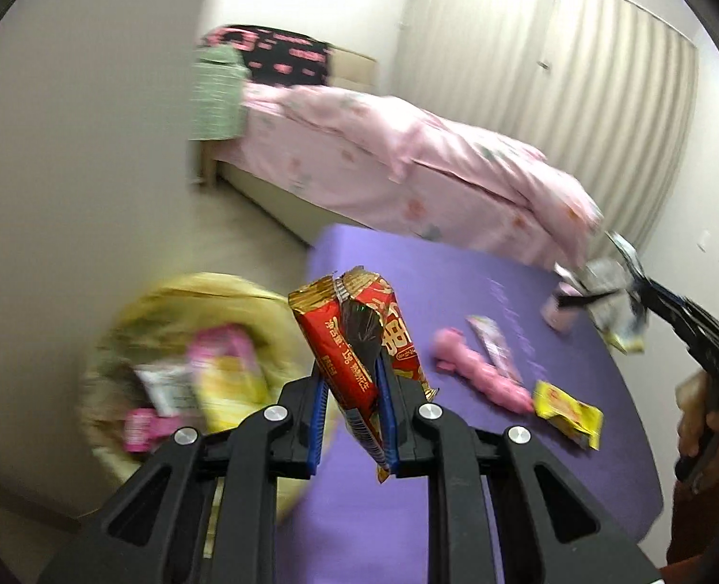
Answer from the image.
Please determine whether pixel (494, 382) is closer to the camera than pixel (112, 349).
No.
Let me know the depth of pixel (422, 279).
Roughly 44.5 centimetres.
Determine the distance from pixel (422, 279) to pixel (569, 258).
Roughly 47.6 centimetres.
